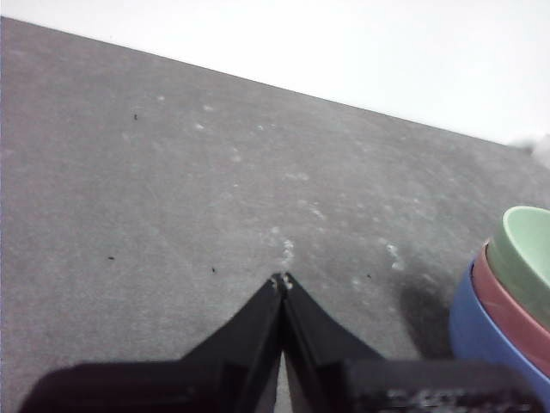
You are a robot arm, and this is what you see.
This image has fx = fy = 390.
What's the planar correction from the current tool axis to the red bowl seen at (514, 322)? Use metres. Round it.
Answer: To line the gripper up with the red bowl seen at (514, 322) in its own frame, it should move 0.13 m to the right and 0.07 m down.
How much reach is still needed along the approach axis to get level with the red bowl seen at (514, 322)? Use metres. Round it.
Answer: Still 0.07 m.
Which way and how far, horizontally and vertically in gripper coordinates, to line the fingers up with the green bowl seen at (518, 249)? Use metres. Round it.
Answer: Move 0.14 m to the right and 0.03 m down.
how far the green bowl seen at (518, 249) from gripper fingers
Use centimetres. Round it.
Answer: Approximately 17 cm.
